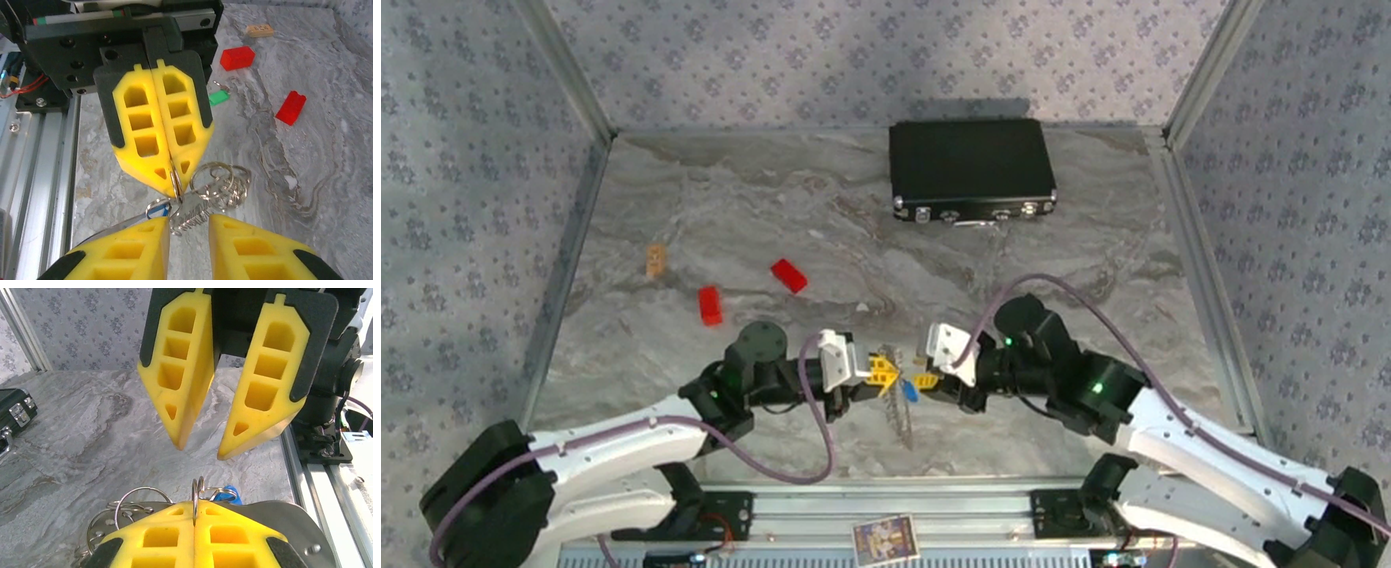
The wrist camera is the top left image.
How much length does the red blocks at [237, 57] have? (Unit: inches) No need to be exact. Maybe 3 inches.
Would the red blocks at [237, 57] go between two walls 1 inch apart? no
If you stretched a string from the marbled table at [326, 193] straight to the green key at [218, 98], how long would it be? (Unit: inches) No need to be exact. About 9 inches, straight-line.
Which of the marbled table at [326, 193] and the green key at [218, 98] is the camera farther from? The green key, by depth.
